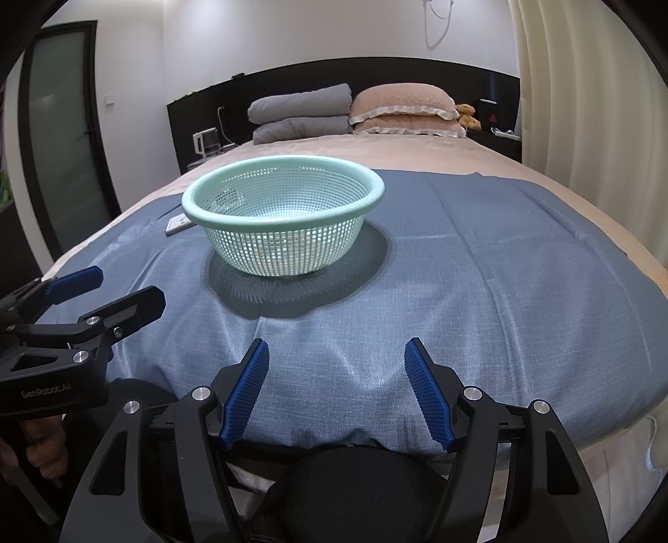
pixel [495, 264] camera range - 23.6 centimeters
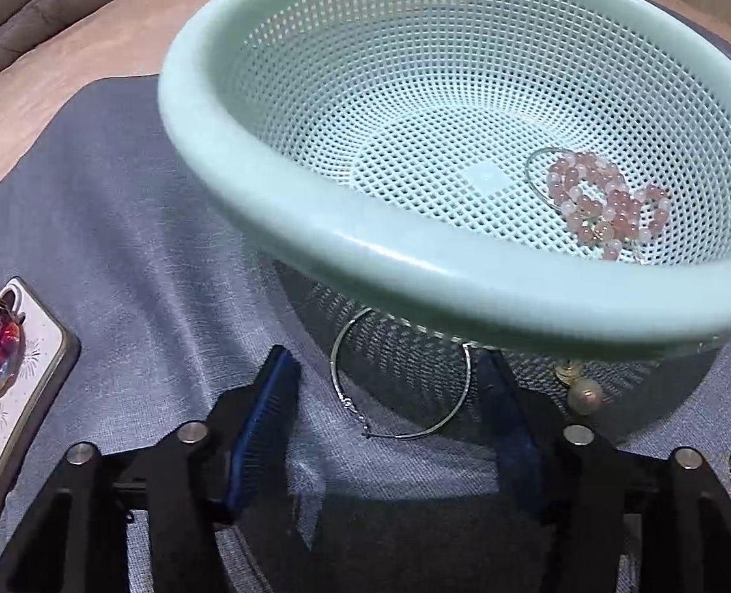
pixel [56, 303] camera range - 14.4 centimeters
